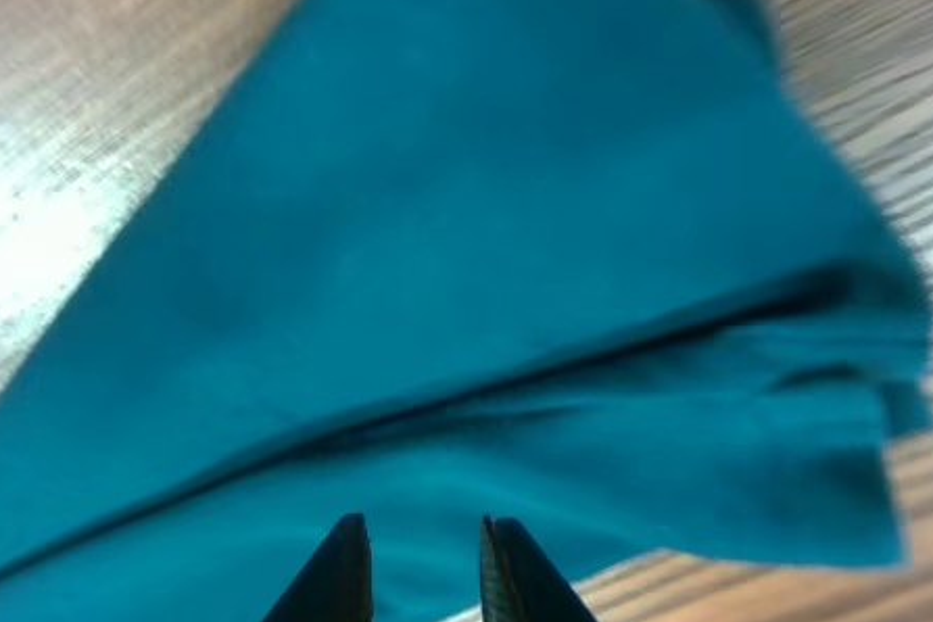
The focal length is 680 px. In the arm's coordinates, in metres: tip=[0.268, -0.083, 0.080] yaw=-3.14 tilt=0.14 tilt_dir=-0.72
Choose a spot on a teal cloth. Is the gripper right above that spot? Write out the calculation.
Teal cloth: at (504, 280)
Spot straight below the gripper: (478, 318)
Offset right in the image ≈ 0.007 m
Offset up in the image ≈ 0.011 m
Image right, in the arm's axes = (cos(yaw), sin(yaw)) = (cos(-3.14), sin(-3.14)) = (-1.000, -0.002)
Image up, in the arm's axes = (-sin(yaw), cos(yaw)) = (0.002, -1.000)
Move = offset right × image right + offset up × image up = 0.007 × (-1.000, -0.002) + 0.011 × (0.002, -1.000) = (-0.007, -0.011) m
Target = tip + move = (0.268, -0.083) + (-0.007, -0.011) = (0.261, -0.094) m
Distance to move = √((-0.007)² + (-0.011)²) = 0.013 m
Lined up (within 0.02 m)? 0.013 < 0.02, so yes
